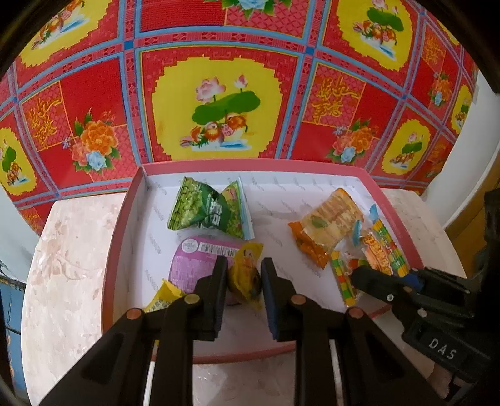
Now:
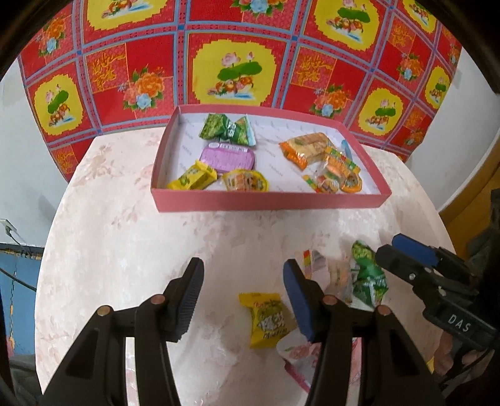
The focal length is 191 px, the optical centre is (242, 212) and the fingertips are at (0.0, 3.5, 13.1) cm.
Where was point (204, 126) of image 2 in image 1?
[176, 205]
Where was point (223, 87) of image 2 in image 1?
[202, 134]
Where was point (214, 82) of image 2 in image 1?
[188, 128]
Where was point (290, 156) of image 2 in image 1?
[305, 247]
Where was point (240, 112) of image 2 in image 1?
[230, 168]
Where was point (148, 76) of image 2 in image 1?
[94, 126]
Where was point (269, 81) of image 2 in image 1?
[272, 120]
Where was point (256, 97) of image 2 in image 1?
[253, 145]
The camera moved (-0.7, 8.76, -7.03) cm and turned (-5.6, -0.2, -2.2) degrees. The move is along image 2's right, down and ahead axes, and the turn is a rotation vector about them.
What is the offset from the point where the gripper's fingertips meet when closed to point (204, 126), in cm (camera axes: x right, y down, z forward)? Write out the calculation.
Match in image 1: (176, 205)
Lens distortion: too large to triangulate
Depth by eye ≈ 22.9 cm
Right of the camera ≈ -4.9 cm
Down from the camera ≈ -11.3 cm
From the fingertips = (right, down, depth) − fingertips = (-4.9, -11.3, 22.9) − (0.0, 3.5, 13.1) = (-4.9, -14.8, 9.8) cm
Would closing now pinch that exact spot? no
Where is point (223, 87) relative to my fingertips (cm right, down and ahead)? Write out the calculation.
Match in image 1: (202, 134)
Lens distortion: too large to triangulate
Depth by eye ≈ 22.9 cm
Right of the camera ≈ -2.7 cm
Down from the camera ≈ -17.9 cm
From the fingertips = (right, down, depth) − fingertips = (-2.7, -17.9, 22.9) − (0.0, 3.5, 13.1) = (-2.7, -21.4, 9.8) cm
Would closing now pinch that exact spot? no
